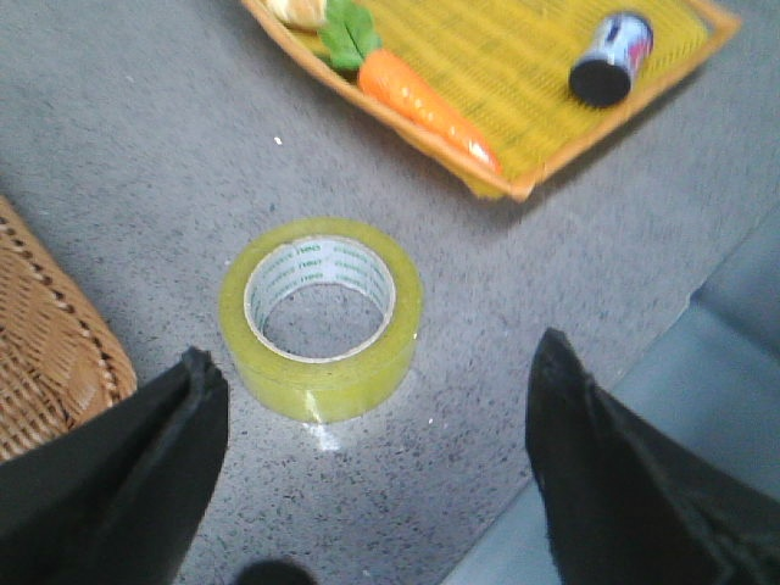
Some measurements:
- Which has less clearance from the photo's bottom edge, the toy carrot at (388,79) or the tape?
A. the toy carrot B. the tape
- B.
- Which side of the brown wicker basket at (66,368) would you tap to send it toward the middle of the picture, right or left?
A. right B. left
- B.
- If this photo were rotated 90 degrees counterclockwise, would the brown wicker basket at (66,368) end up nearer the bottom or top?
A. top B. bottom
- B.
